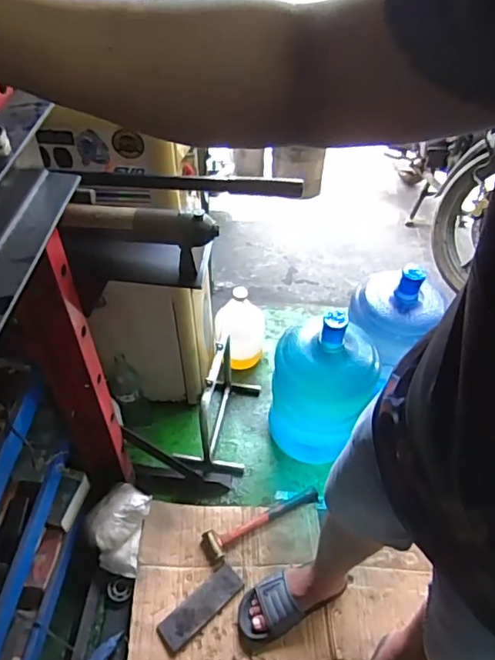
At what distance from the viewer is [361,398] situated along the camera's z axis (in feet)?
4.100

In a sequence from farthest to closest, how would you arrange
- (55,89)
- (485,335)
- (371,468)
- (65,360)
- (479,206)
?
(479,206), (65,360), (371,468), (55,89), (485,335)

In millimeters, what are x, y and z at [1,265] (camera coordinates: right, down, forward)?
(-273, -72, 585)

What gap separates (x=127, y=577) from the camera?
1251 millimetres

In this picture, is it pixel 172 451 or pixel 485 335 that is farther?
pixel 172 451

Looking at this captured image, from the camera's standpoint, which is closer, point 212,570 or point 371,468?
point 371,468

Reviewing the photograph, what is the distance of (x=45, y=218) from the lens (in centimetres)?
65.6

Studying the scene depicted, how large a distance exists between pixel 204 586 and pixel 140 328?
2.123 feet

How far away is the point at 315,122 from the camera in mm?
394

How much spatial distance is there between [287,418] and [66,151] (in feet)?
2.847

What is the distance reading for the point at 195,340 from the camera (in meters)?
1.504

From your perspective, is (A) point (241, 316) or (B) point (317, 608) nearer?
(B) point (317, 608)

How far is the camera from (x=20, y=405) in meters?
0.921

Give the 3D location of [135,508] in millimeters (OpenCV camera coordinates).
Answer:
(-265, 425, 1253)

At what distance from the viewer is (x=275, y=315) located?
1894 mm

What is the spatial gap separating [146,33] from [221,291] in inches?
65.79

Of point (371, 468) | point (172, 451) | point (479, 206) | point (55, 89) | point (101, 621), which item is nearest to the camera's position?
point (55, 89)

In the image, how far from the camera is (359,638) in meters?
1.200

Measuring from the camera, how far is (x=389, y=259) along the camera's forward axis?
2.272 metres

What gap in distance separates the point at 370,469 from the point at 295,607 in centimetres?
64.5

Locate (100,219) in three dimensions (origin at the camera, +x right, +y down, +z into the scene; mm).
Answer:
(-230, -173, 822)

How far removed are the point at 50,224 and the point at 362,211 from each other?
193.8 cm

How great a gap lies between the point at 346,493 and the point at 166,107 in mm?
627
